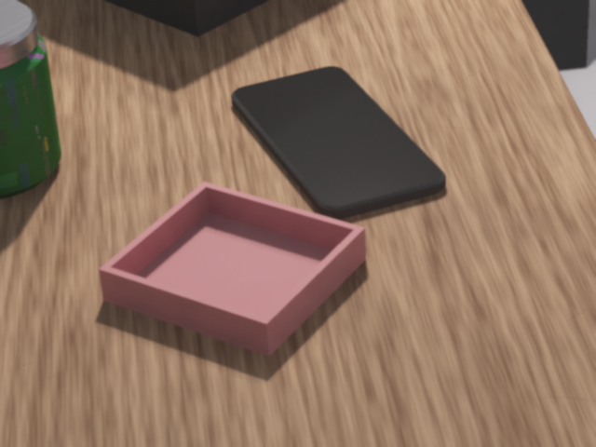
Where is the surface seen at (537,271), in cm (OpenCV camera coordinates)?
(12.7, 2.5, 91.6)

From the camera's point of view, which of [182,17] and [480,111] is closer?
[480,111]

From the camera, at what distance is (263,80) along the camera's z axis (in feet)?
3.645

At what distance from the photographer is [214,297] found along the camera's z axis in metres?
0.906

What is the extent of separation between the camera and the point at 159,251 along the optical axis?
37.09 inches

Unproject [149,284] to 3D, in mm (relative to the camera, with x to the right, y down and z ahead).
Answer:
(-76, 31, 889)

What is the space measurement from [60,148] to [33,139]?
0.120 feet

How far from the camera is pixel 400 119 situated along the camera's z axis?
3.476 feet

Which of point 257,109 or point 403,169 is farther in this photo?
point 257,109

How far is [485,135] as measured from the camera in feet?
3.407

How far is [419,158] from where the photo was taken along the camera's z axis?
100.4 cm

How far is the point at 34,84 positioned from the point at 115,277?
144 mm

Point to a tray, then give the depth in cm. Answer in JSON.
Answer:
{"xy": [234, 266], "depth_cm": 92.9}

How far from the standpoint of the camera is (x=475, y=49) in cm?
113.2

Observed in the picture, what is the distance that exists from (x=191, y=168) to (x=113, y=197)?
5.3 cm

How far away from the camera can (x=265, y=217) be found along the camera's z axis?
0.953m

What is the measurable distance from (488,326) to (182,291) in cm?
15.6

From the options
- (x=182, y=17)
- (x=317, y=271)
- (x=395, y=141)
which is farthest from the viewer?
(x=182, y=17)
